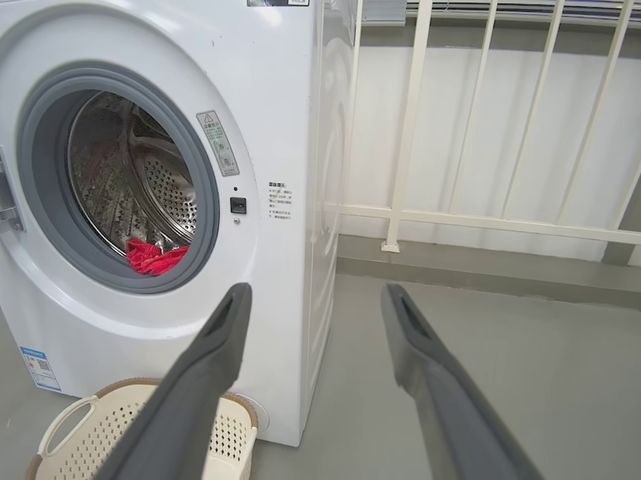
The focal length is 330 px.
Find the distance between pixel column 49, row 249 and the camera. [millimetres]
Approximately 532 mm.

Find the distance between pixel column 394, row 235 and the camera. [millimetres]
Approximately 1358 mm.

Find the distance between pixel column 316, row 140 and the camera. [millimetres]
Approximately 416 mm.

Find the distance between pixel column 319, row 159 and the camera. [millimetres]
Approximately 445 mm.

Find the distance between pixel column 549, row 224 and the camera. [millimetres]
Approximately 1280 mm.

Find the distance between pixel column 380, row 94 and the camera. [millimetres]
Approximately 1312 mm.

